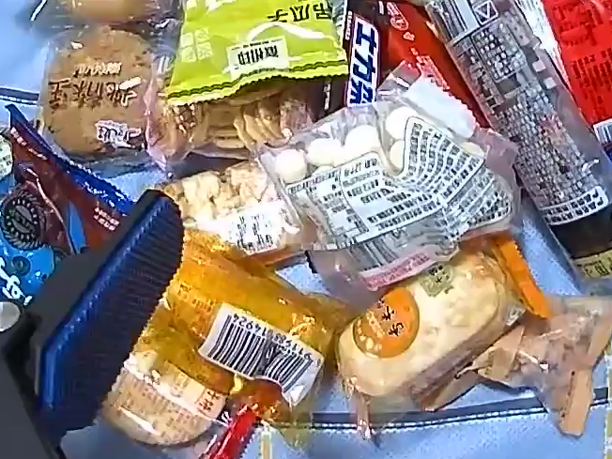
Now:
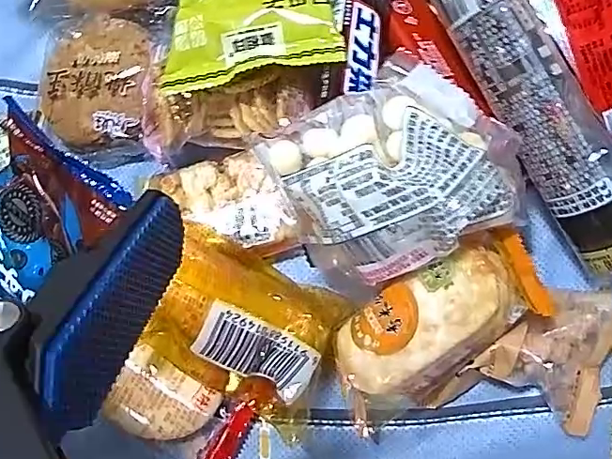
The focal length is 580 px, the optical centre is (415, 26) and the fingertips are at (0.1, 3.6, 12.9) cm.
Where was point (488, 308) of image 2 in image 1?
[487, 311]
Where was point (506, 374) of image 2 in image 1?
[503, 375]
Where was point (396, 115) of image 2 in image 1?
[399, 126]
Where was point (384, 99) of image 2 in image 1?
[387, 110]
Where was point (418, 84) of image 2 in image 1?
[420, 96]
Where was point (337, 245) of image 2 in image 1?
[340, 251]
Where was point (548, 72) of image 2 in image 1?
[543, 86]
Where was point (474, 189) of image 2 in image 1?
[475, 195]
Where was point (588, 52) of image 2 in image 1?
[579, 67]
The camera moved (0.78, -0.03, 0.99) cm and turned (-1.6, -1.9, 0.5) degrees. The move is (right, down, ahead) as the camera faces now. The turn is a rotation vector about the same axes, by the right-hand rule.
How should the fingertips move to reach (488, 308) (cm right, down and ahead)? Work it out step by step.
Match in image 1: (487, 311)
Lens distortion: noticeable, but triangulation still works here
Without the rotation = (487, 311) rotated by (1.6, 1.9, -0.5) degrees = (508, 292)
Parallax in x = 508 − 488 = 20 px
Pixels from centre = 508 − 415 = 93 px
Depth = (focal length × move right − pixels from centre × move ahead) / parallax = (580 × 0.78 − 93 × 0.99) / 20 = (452.4 − 92.07) / 20 = 360.33 / 20 = 18.0 cm
Right of the camera ≈ 2.5 cm
Down from the camera ≈ 9.6 cm
Offset = (right, down, depth) − fingertips = (2.5, 9.6, 18.0) − (0.1, 3.6, 12.9) = (2.4, 6.0, 5.1) cm
Would the fingertips close on that exact spot? no
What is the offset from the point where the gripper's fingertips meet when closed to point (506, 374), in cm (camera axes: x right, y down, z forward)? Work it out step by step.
Match in image 1: (503, 375)
Lens distortion: too large to triangulate
Estimated depth ≈ 19.1 cm
Right of the camera ≈ 3.5 cm
Down from the camera ≈ 13.3 cm
Offset = (right, down, depth) − fingertips = (3.5, 13.3, 19.1) − (0.1, 3.6, 12.9) = (3.4, 9.7, 6.2) cm
Would the fingertips close on that exact spot? no
